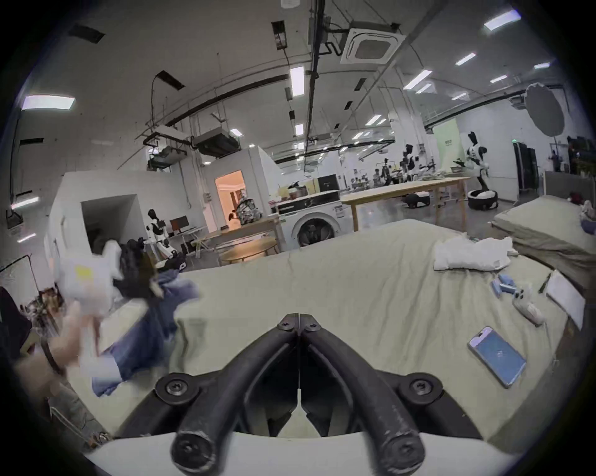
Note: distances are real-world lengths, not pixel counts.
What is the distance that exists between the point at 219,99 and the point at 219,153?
8.834ft

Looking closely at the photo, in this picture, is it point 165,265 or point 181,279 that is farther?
point 165,265

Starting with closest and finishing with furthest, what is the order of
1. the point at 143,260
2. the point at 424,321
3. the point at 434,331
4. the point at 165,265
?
the point at 434,331
the point at 424,321
the point at 165,265
the point at 143,260

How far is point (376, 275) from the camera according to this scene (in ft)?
1.869

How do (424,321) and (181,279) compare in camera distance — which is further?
(181,279)

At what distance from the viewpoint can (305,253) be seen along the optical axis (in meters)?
0.998

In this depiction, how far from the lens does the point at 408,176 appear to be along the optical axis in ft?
12.004

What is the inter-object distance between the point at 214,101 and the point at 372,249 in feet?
15.201

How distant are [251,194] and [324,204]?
5.371m

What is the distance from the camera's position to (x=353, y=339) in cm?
35.1

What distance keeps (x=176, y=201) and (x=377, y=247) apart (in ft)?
21.874

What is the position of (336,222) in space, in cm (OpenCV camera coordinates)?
(35.2, -15.0, 160.2)

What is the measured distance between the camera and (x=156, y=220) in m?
3.095

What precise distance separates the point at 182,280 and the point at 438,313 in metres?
1.316

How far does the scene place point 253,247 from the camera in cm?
204.1

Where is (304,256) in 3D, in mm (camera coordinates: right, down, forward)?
(36, 100, 942)

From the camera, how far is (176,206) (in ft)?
17.172

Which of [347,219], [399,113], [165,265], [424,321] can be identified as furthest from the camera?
[399,113]

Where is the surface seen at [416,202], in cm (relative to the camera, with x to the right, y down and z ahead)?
(279.0, -85.1, 351.6)

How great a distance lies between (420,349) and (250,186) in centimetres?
673.4

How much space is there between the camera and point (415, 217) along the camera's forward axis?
9.962ft

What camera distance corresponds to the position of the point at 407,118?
4.688 metres

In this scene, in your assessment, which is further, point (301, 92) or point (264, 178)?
point (264, 178)
